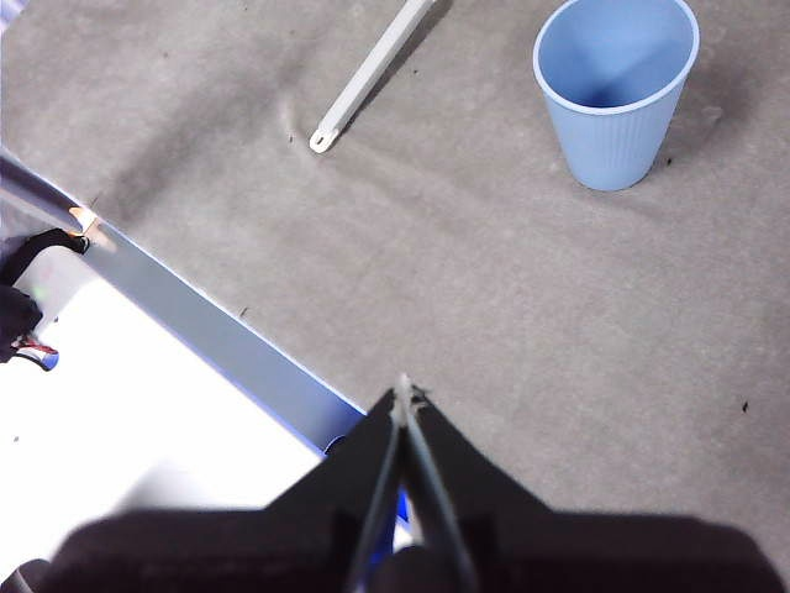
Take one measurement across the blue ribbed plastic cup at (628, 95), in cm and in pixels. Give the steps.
Real size: about 6.7 cm
Edge pixels: (544, 95), (679, 95)
Apparent size = 679 - 544 = 135 px
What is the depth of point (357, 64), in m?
0.496
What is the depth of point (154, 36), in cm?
59.6
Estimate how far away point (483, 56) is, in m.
0.457
